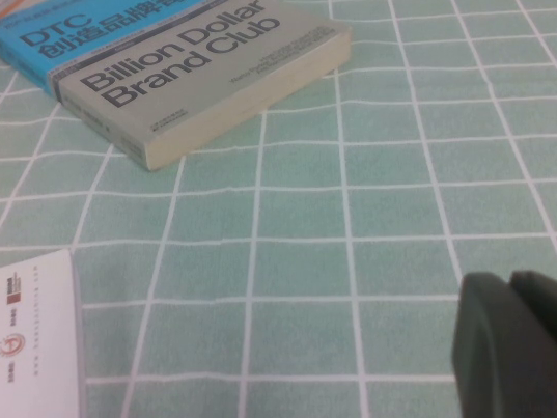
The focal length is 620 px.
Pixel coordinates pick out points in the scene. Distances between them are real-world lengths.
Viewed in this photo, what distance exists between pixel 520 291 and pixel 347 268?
195 millimetres

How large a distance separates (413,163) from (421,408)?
0.15 meters

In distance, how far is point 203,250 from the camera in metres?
0.32

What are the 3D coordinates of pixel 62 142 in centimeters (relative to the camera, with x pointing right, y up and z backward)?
(-13.9, 4.3, -39.9)

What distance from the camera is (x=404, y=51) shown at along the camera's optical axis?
0.45 meters

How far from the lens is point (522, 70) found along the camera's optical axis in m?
0.42

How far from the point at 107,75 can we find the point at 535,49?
29.3 centimetres

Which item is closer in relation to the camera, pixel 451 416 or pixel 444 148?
pixel 451 416

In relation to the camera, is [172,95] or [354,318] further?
[172,95]

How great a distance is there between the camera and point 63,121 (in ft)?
1.37

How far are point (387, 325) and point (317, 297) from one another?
34 millimetres

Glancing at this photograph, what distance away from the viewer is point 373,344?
26.7 centimetres

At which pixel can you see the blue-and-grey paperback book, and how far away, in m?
(178,60), 0.421 m

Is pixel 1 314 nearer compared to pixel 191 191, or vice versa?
pixel 1 314

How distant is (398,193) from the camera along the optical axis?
0.34m

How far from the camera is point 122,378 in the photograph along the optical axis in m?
0.26

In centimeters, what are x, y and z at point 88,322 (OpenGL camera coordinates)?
(-8.7, -5.2, -28.7)

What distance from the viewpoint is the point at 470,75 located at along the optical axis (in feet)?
1.38
